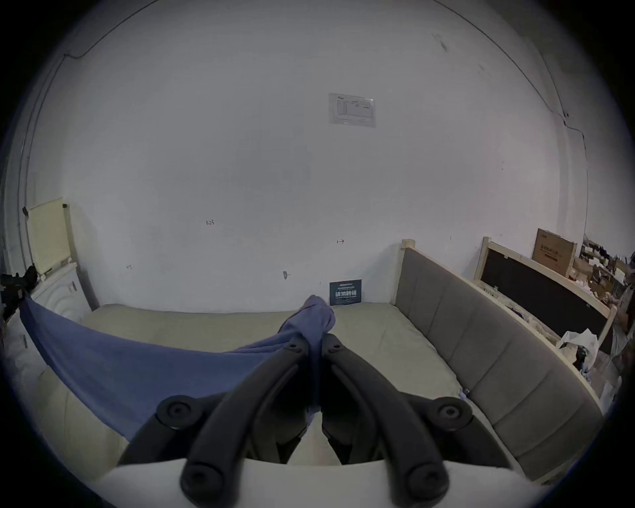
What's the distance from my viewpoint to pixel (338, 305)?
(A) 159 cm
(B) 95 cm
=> B
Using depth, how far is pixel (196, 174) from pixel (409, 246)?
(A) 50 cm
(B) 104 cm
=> B
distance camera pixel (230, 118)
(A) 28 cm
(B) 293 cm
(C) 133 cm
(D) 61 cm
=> D
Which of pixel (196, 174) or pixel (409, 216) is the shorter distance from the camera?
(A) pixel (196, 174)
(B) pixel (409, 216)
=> A
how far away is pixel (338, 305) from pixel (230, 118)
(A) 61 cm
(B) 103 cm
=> B
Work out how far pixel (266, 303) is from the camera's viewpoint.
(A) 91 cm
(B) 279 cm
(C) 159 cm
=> A
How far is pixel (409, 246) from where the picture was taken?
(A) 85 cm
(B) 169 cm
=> A
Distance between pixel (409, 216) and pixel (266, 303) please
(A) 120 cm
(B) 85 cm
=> B
